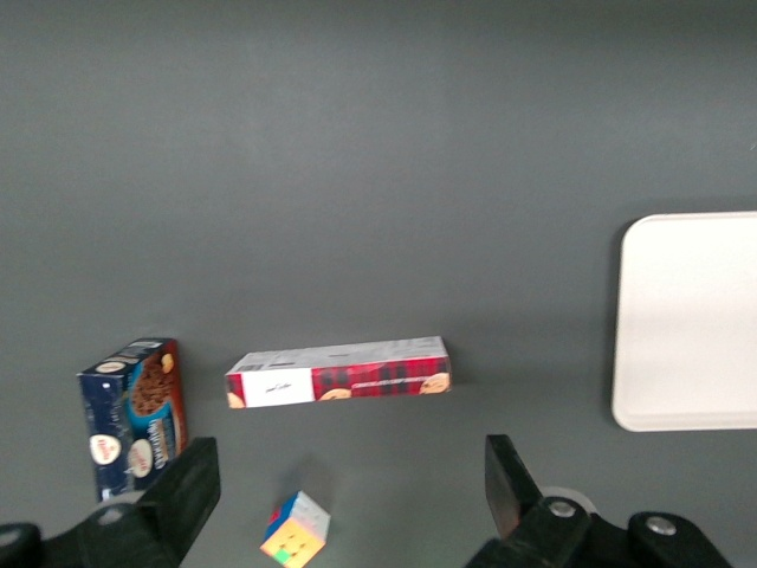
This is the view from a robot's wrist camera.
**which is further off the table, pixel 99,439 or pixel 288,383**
pixel 99,439

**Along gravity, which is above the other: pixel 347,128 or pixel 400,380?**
pixel 400,380

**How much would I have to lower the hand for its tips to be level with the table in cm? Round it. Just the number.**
39

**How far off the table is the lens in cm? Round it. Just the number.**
54

